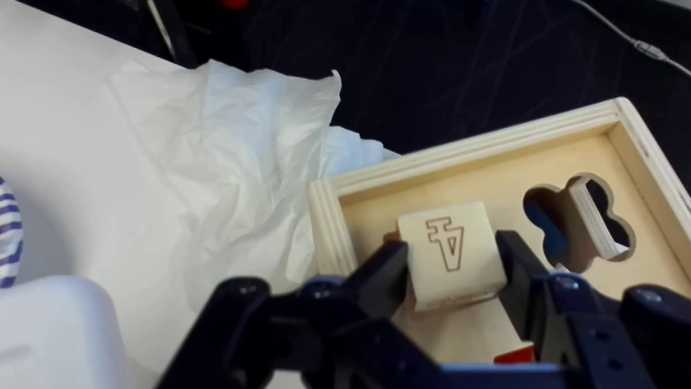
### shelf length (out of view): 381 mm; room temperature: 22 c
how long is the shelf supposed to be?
the shelf is 381 mm long.

### Of the two, the light-wood box @ column 483, row 144 and the pale wooden cube @ column 453, row 256, which one is farther back?
the light-wood box

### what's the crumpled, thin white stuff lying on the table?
crumpled tissue or thin paper

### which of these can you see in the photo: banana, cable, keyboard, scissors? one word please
cable

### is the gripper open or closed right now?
closed around a block

### what is distance of point column 480, row 21 to the camera
[mm] No need to be exact. Say it as you would aloud.
one thousand four hundred fifty-six millimetres

### What's the distance to point column 576, row 320 from the camera position? [mm] No need to be exact. Say it as you would aloud.
ninety-nine millimetres

